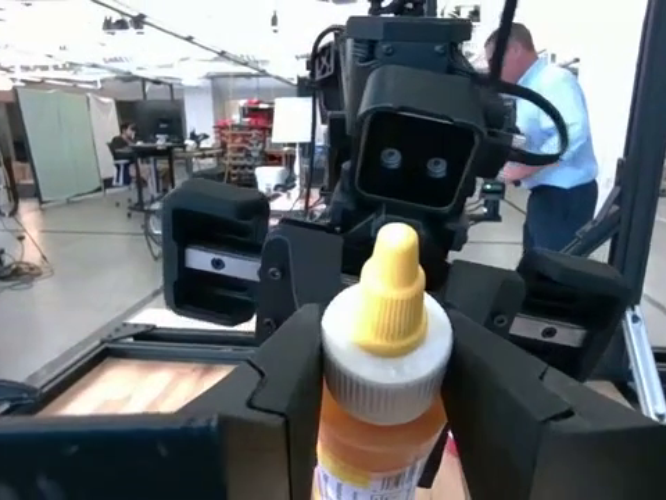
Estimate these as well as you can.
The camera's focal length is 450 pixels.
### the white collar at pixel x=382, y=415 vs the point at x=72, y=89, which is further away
point at x=72, y=89

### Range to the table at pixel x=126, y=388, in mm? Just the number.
610

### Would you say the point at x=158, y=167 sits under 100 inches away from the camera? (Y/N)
N.

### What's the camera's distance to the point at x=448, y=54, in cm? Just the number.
20.7

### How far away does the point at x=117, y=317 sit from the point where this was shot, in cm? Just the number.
292.9

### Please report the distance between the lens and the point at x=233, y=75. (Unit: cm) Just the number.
533.4

